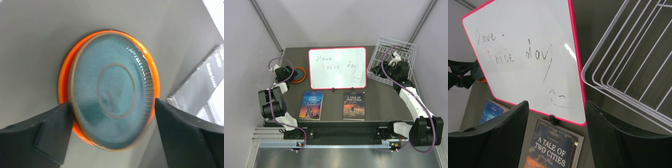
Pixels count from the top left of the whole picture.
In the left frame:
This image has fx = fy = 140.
Q1. can u tell if the orange plate at (x=156, y=82) is left or right of gripper
(a) left (b) right
A1. (b) right

